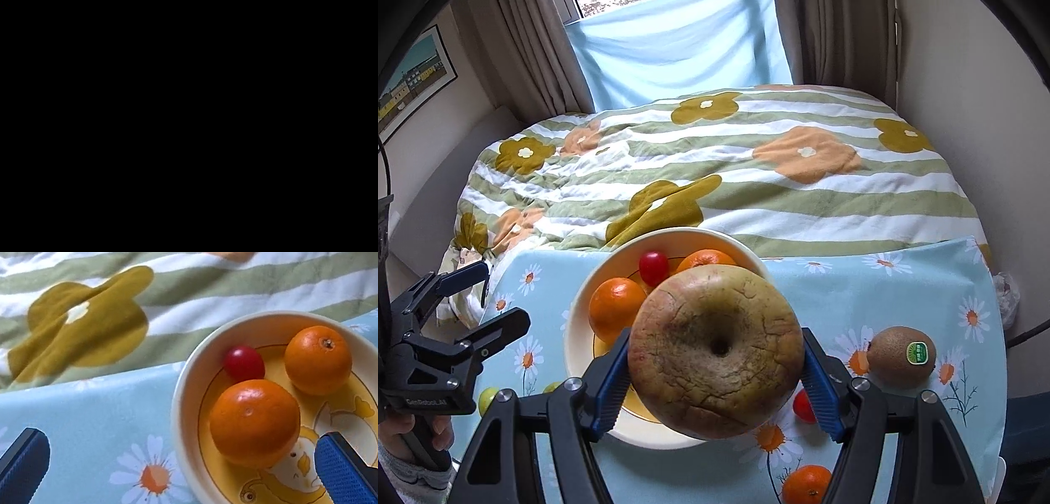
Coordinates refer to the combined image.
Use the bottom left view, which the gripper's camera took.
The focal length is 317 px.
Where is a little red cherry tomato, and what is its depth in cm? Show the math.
Position in the image: (244, 362)
Edge pixels: (222, 367), (263, 360)
Apparent span = √((263 - 222)² + (367 - 360)²) = 42 px
Real span ≈ 3.3 cm
Depth = focal length · real span / apparent span = 317 · 3.3 / 42 = 24.9 cm
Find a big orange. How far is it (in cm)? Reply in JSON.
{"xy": [255, 423], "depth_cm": 18.5}
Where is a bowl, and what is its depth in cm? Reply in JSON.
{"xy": [191, 417], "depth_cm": 22.4}
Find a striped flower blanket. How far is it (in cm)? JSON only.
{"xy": [83, 274], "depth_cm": 62.4}
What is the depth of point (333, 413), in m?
0.240
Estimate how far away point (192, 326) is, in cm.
54.0
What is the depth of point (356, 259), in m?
0.652
